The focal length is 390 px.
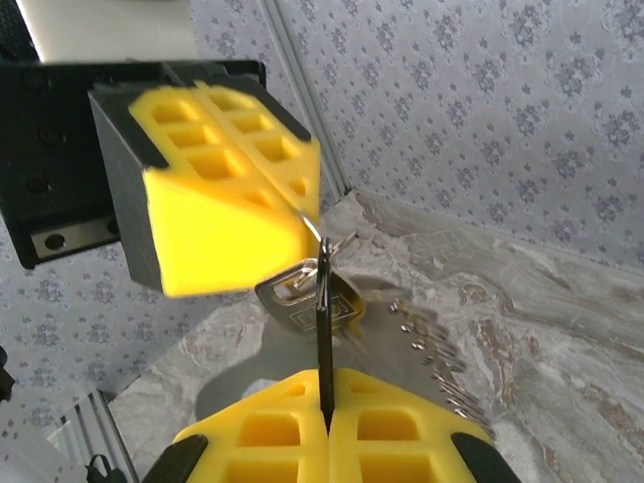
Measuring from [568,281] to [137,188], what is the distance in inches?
26.63

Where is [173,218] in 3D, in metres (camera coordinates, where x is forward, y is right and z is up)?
(0.090, -0.034, 0.005)

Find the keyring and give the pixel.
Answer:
(325,324)

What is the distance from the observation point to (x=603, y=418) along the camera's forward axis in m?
0.464

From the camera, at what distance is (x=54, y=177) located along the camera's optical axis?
12.2 centimetres

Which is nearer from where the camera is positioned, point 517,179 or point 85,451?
point 517,179

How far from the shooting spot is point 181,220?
0.090 metres

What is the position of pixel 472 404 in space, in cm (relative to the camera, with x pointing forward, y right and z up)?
(52.7, 20.1, -21.9)

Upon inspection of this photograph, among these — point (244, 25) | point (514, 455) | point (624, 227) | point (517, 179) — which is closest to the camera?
point (514, 455)

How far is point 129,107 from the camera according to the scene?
102 mm

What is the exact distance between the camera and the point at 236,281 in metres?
0.097

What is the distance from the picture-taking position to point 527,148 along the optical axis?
59.7 cm

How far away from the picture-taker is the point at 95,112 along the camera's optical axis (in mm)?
103

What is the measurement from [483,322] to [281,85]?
0.632 m

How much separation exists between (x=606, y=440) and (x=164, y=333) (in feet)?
2.599

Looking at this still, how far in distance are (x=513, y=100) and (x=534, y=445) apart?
0.460 meters

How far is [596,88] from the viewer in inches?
18.76

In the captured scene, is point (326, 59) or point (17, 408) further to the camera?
point (326, 59)
